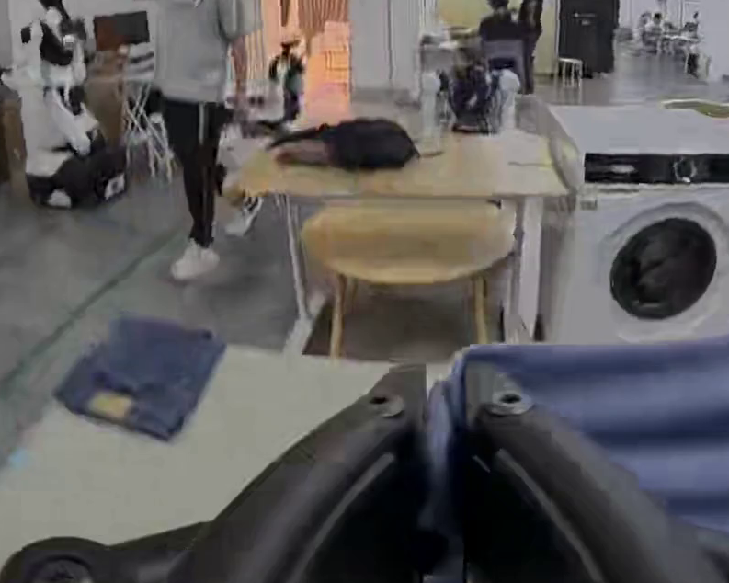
1. Is point [504, 34] or is point [560, 222] the farther one from the camera?
point [504, 34]
2. Tell me which of point [116, 200] and point [373, 189] is more distant from the lens.
point [116, 200]
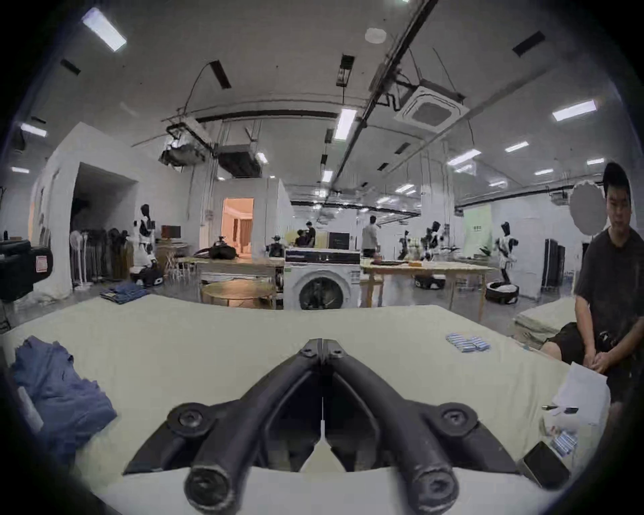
3. Is point [289, 134] or is point [220, 150] the farther one from the camera?
point [289, 134]
4. Tell me which of point [198, 335] and point [415, 106] is more distant from the lens.
point [415, 106]
